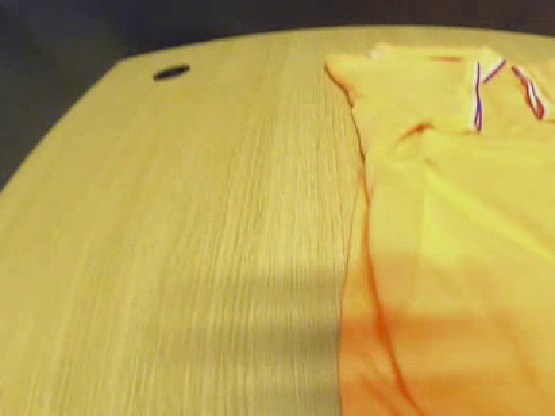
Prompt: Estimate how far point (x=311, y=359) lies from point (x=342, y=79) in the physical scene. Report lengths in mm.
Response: about 389 millimetres

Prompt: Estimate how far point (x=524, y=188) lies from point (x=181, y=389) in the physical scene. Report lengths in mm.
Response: about 295 millimetres

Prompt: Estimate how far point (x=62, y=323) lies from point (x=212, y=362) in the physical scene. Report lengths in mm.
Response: about 130 millimetres

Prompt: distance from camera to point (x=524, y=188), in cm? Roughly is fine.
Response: about 30 centimetres

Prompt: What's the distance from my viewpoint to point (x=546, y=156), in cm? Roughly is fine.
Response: about 33 centimetres

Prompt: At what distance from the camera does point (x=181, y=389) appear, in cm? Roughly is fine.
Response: about 22 centimetres

